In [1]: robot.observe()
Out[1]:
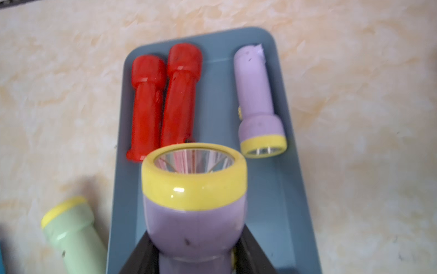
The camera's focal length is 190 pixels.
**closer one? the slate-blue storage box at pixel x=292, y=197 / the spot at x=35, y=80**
the slate-blue storage box at pixel x=292, y=197

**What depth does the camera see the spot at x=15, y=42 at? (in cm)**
29.5 cm

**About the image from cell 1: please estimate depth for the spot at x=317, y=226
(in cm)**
20.6 cm

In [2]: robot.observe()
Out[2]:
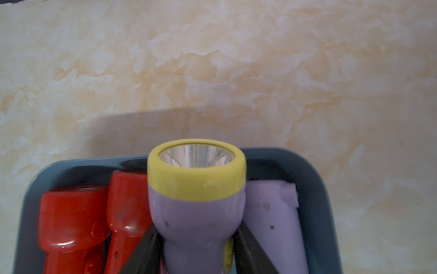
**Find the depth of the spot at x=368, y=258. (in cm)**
13.9 cm

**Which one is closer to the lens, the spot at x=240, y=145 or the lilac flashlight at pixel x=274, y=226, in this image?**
the lilac flashlight at pixel x=274, y=226

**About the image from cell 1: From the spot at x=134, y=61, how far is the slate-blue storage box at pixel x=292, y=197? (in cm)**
23.2 cm

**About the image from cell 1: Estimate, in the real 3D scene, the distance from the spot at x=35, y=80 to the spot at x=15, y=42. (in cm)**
10.8 cm

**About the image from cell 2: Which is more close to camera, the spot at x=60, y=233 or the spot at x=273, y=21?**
the spot at x=60, y=233

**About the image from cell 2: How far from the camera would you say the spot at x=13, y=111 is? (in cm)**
16.1 cm

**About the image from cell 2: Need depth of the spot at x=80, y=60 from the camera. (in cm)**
16.8 cm

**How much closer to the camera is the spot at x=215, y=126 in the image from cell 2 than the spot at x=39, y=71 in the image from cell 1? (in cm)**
12.1 cm

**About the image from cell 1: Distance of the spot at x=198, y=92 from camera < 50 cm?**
yes

